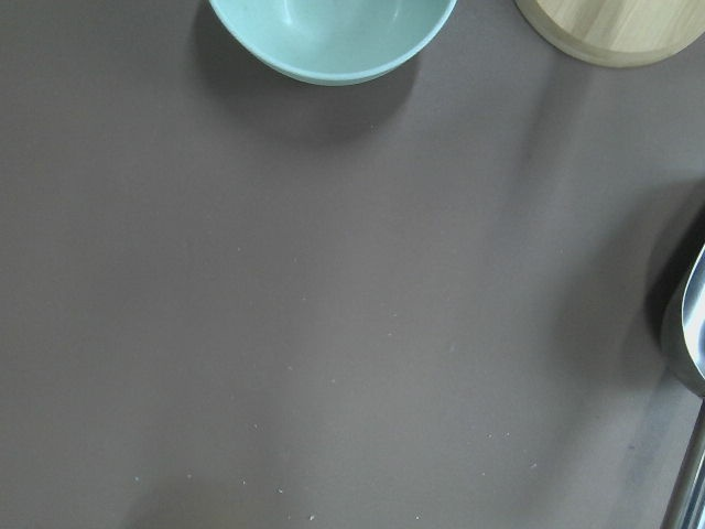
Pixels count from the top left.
The point at column 125, row 438 sits 300 millimetres from the camera.
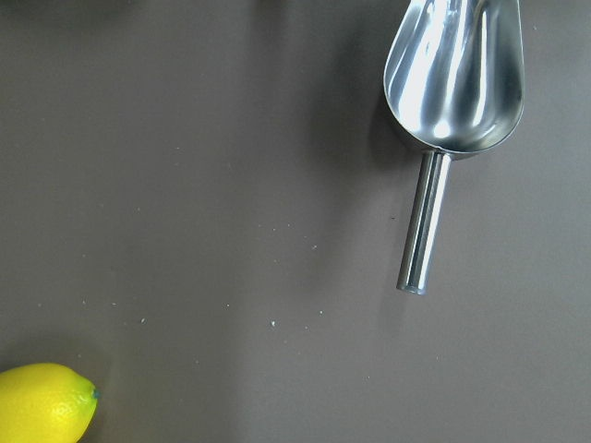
The point at column 468, row 300 sits 327 millimetres from the camera.
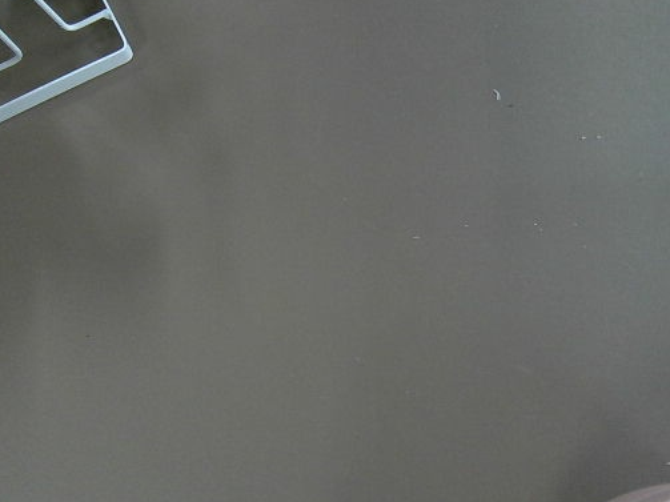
The point at column 227, row 270 sits 363 millimetres from the camera.
